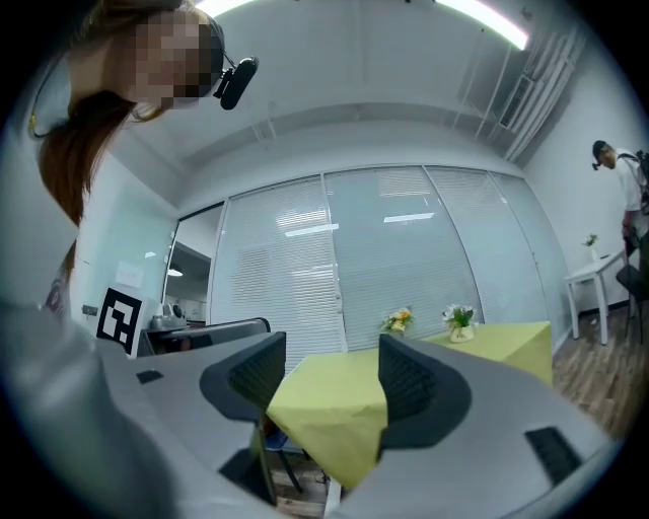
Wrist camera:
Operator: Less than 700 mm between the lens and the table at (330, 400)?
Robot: Yes
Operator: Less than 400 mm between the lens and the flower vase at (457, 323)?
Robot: No
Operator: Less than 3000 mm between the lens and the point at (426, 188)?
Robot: Yes
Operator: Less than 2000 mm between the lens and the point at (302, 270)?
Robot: Yes
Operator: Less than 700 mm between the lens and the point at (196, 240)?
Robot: No
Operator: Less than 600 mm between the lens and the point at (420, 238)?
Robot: No
